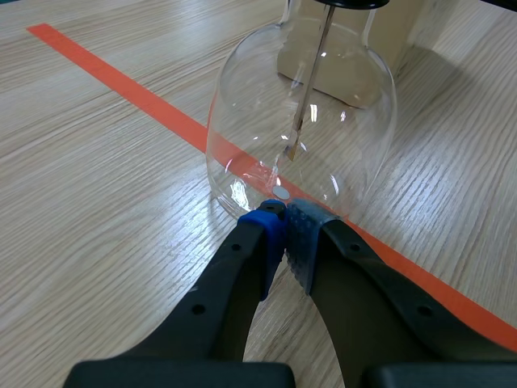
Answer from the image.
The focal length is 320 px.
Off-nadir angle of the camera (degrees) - 40°
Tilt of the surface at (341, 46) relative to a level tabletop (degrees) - 90°
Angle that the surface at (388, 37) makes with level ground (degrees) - 90°
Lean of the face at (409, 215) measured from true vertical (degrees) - 90°
